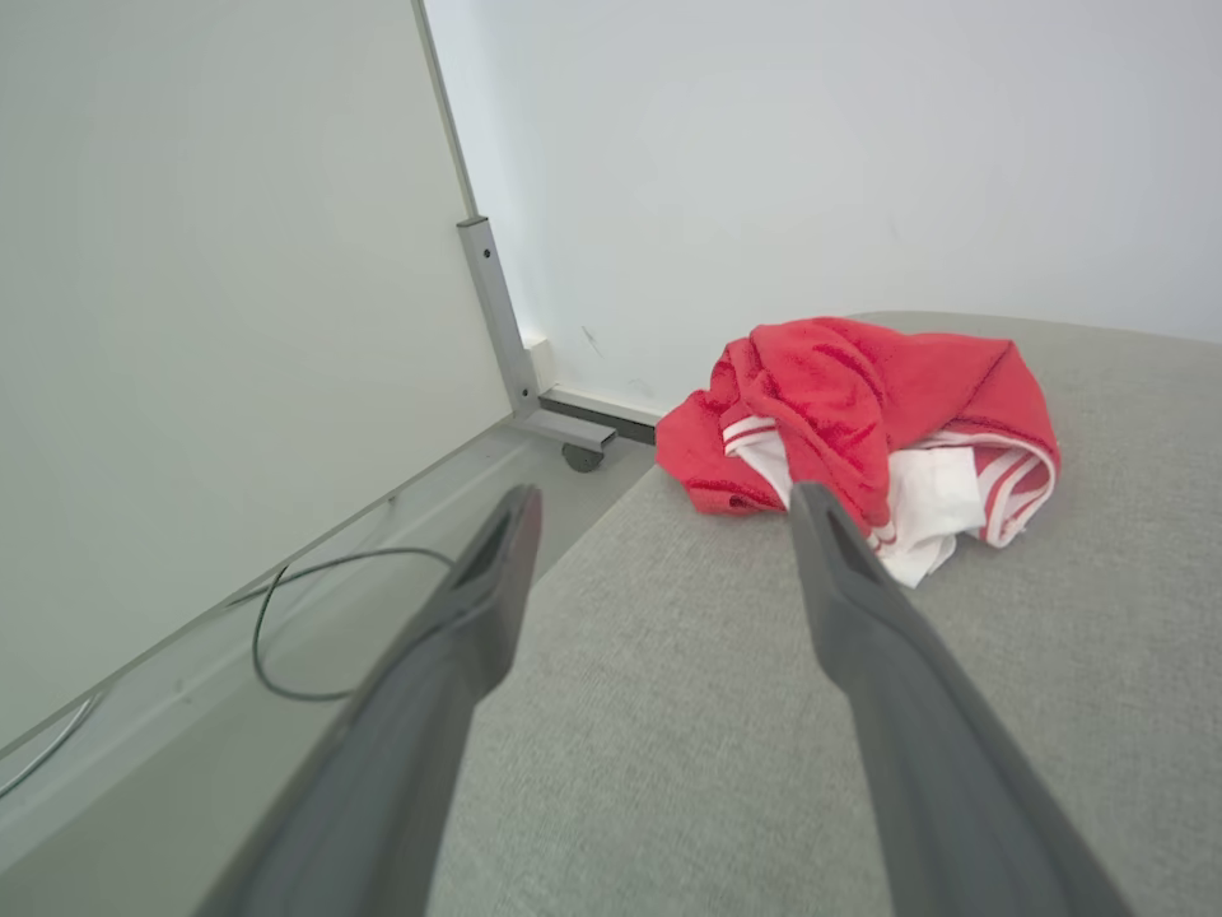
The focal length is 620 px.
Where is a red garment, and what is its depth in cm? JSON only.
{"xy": [866, 390], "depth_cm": 28.1}
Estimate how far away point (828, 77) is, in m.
0.60
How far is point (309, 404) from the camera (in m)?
0.72
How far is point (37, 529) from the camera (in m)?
0.55
